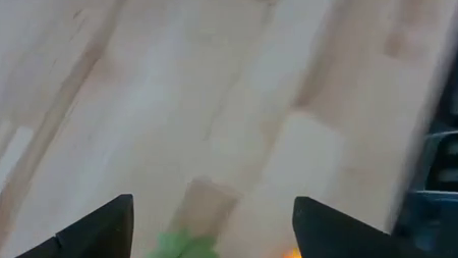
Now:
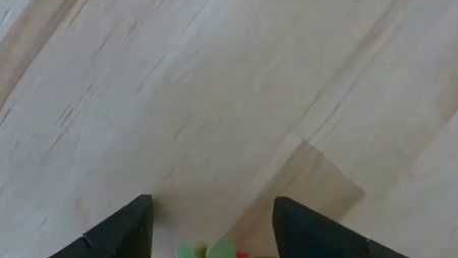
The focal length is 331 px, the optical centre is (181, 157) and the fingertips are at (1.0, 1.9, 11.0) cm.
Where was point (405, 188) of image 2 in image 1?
[259, 189]
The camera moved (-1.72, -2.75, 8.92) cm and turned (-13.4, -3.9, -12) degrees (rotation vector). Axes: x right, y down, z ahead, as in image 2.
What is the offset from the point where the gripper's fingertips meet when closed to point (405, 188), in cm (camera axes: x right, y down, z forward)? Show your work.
Same point in image 1: (259, 189)
Lens distortion: small
Without the rotation = (259, 189) rotated by (13.4, 3.9, 12) degrees = (283, 130)
Disparity in x = 283 - 405 = -122 px
Pixels from centre = 283 - 181 = 102 px
Depth = (focal length · move right - pixels from centre · move ahead) / disparity = (331 · (-1.72) - 102 · 8.92) / (-122) = (-569.32 - 909.84) / (-122) = -1479.16 / (-122) = 12.1 cm
Right of the camera = (x - centre x) · depth / focal length = (405 - 181) · 12.1 / 331 = 8.2 cm
Down from the camera = (y - centre y) · depth / focal length = (188 - 157) · 12.1 / 331 = 1.1 cm
From the fingertips = (right, down, depth) - fingertips = (8.2, 1.1, 12.1) - (1.0, 1.9, 11.0) = (7.2, -0.8, 1.1) cm
Between the fingers? no
